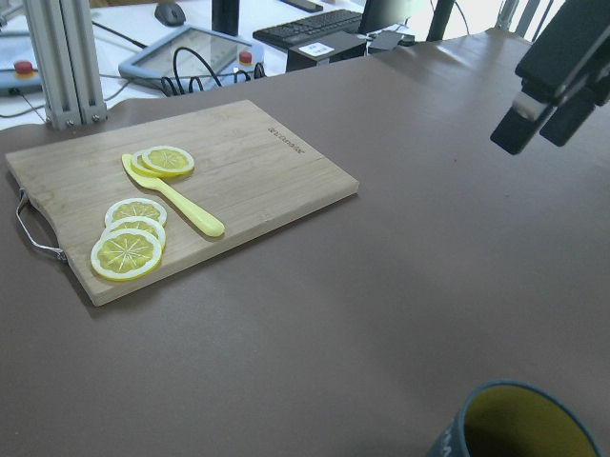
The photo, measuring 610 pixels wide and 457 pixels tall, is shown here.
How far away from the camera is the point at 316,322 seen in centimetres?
37.2

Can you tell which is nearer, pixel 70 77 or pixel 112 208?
pixel 112 208

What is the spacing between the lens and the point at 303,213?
49.5 centimetres

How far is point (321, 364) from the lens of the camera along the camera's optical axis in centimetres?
34.0

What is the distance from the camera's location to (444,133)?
704 millimetres

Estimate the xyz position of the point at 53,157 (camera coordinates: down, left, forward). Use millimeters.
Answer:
(-80, 272, 478)

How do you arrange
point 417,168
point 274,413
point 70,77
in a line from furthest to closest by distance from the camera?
point 417,168 > point 70,77 > point 274,413

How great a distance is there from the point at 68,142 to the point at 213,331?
311mm

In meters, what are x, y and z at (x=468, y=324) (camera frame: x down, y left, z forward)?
(0.082, -0.143, 0.391)

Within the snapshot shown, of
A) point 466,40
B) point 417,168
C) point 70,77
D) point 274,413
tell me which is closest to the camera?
point 274,413

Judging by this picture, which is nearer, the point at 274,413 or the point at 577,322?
the point at 274,413

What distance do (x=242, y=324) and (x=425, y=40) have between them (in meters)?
1.030

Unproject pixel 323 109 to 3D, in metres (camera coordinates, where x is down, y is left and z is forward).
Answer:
(-0.199, -0.029, 0.723)

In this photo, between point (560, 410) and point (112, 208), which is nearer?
point (560, 410)

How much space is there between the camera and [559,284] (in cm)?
44.8

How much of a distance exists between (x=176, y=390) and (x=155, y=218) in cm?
17.0

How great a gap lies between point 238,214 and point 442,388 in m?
0.251

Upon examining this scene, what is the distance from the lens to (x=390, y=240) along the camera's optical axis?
47.3 cm

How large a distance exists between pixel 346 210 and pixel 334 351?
0.658 ft

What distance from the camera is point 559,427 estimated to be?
248mm

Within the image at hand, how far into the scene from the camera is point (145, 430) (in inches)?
11.21

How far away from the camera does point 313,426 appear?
30.0 centimetres

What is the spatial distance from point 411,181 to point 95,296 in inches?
15.55
